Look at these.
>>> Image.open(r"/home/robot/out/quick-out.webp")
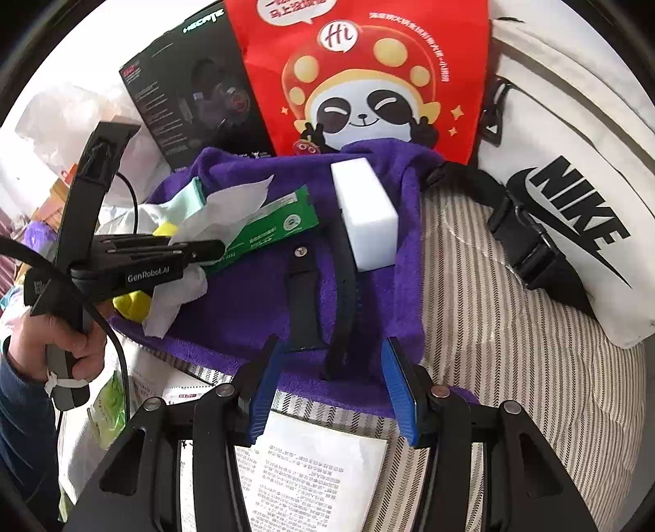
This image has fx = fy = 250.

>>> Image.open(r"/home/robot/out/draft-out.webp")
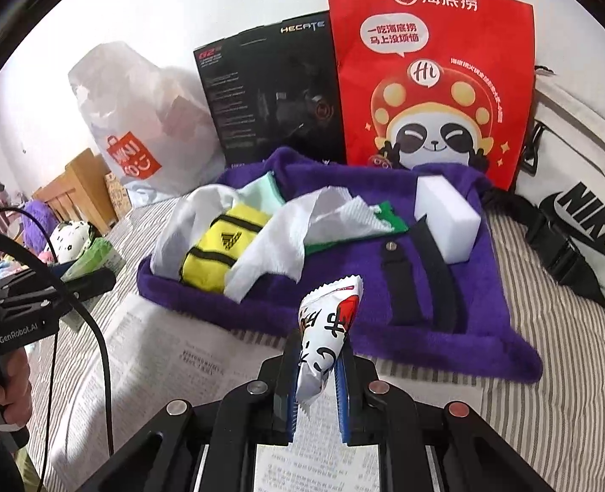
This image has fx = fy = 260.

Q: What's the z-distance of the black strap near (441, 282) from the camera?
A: About 0.191 metres.
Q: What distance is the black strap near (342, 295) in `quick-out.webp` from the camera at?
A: About 0.177 metres.
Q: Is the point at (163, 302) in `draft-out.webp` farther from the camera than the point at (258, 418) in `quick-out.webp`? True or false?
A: True.
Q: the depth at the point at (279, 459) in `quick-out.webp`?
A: About 0.132 metres.
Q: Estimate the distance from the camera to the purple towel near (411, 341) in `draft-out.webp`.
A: About 0.148 metres.
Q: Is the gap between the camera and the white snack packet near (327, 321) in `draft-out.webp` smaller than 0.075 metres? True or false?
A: False.
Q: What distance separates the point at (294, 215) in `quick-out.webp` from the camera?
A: About 0.216 metres.
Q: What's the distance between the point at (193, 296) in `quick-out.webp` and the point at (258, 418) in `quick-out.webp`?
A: About 0.138 metres.
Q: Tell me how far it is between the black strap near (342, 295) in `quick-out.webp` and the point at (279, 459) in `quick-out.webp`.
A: About 0.124 metres.
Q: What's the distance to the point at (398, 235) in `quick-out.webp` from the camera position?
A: About 0.176 metres.
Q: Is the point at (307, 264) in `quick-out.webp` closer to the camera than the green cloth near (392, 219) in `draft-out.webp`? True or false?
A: True.
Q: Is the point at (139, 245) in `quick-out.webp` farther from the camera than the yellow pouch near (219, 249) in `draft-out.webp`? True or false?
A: False.
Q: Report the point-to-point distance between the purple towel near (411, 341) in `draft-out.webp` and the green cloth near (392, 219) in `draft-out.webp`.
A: About 0.149 metres.
